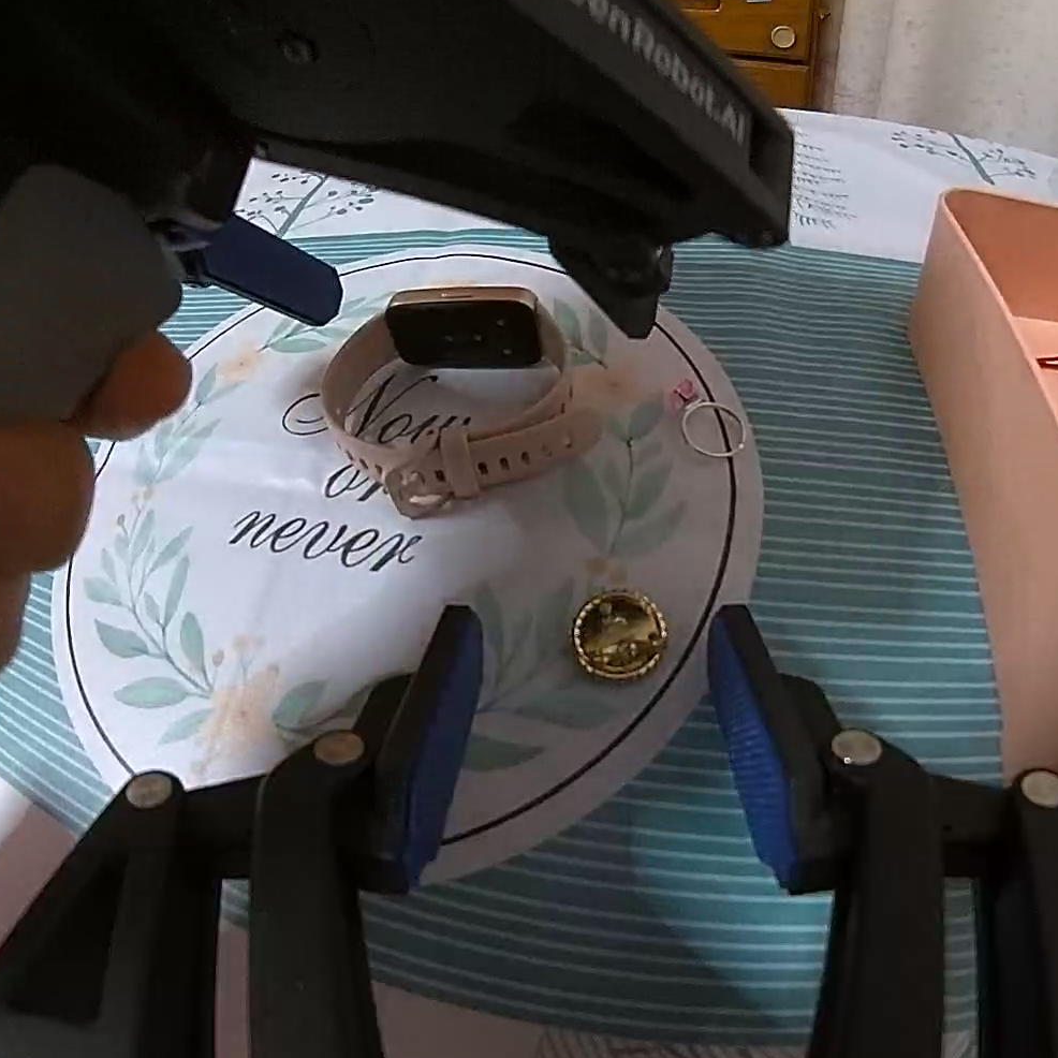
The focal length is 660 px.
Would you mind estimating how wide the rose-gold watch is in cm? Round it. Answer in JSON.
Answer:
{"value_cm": 7}
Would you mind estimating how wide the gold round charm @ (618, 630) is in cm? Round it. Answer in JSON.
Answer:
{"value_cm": 2}
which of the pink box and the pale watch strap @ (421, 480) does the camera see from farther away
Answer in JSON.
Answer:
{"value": "pink box"}
